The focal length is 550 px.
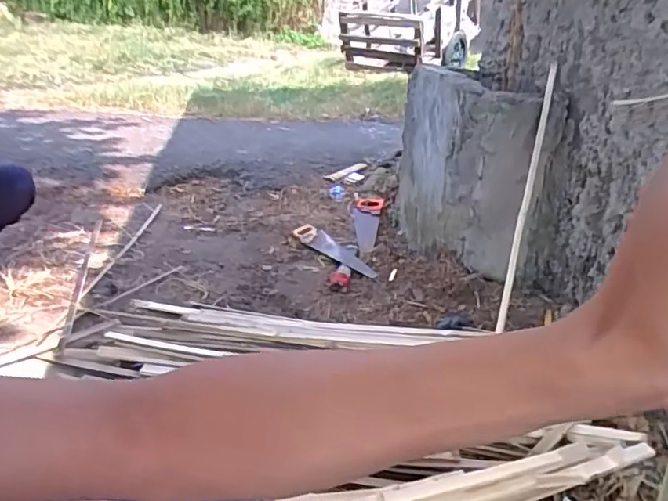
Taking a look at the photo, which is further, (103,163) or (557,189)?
(103,163)

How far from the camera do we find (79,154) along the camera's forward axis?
2.640m

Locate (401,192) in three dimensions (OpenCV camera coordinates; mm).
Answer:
(278, -239, 2259)

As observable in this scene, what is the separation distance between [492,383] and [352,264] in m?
1.604

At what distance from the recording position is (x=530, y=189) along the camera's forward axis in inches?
61.31

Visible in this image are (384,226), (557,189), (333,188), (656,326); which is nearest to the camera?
(656,326)

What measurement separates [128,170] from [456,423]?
8.239 ft

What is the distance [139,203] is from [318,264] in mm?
915

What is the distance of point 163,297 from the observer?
1.675 meters

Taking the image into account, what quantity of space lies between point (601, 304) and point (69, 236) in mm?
2067

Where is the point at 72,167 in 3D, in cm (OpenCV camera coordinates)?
(-119.3, -37.8, 251.5)

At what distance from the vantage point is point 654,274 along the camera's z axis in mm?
213

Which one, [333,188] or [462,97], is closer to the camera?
[462,97]

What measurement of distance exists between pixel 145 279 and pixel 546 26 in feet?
4.738

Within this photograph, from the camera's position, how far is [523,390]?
23.3cm

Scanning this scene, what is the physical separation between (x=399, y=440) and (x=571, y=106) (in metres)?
1.427

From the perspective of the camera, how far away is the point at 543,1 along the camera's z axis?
162.3 centimetres

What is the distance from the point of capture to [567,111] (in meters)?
1.495

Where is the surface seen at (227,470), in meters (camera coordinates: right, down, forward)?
(-0.058, 0.121, 0.303)

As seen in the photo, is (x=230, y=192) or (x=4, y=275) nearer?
(x=4, y=275)

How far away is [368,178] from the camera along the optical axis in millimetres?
2551

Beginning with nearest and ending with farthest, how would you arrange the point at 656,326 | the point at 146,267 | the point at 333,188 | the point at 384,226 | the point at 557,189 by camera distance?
the point at 656,326, the point at 557,189, the point at 146,267, the point at 384,226, the point at 333,188

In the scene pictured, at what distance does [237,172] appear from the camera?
2.597m
